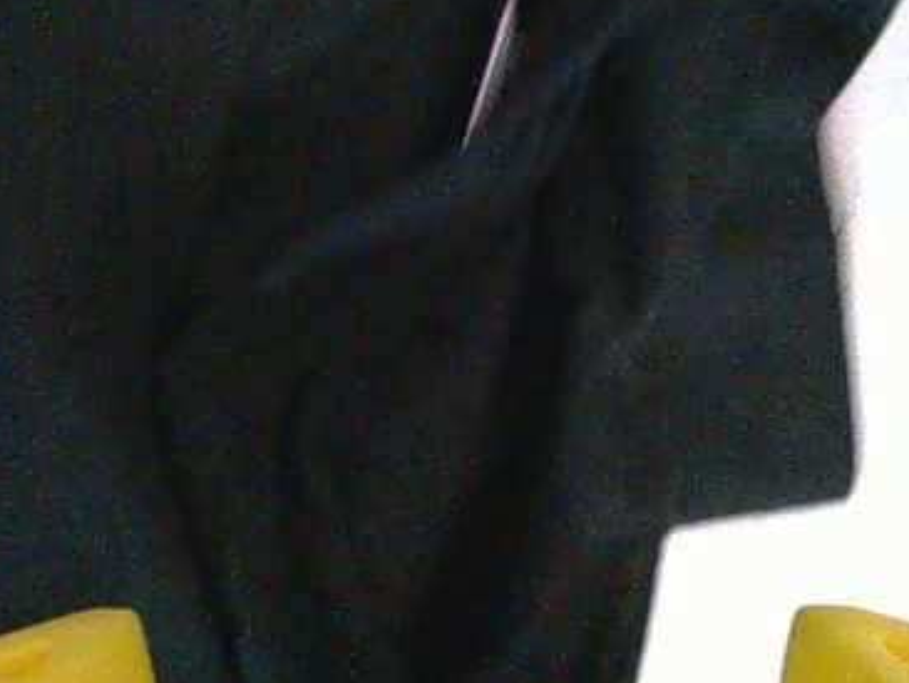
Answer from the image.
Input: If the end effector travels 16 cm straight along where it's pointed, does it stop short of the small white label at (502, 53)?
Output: no
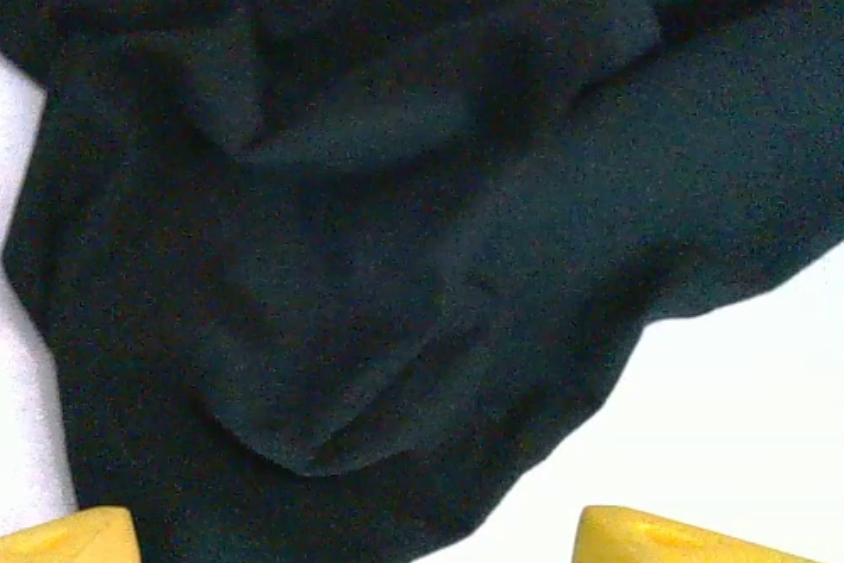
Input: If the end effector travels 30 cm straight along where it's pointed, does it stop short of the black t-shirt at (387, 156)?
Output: no
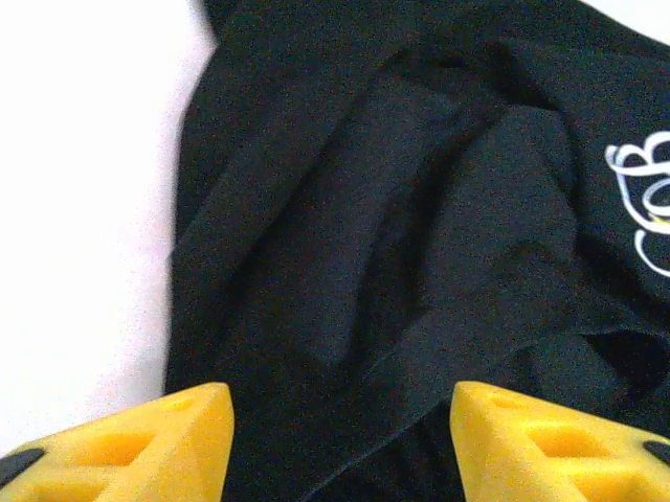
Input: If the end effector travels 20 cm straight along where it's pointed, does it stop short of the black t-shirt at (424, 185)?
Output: no
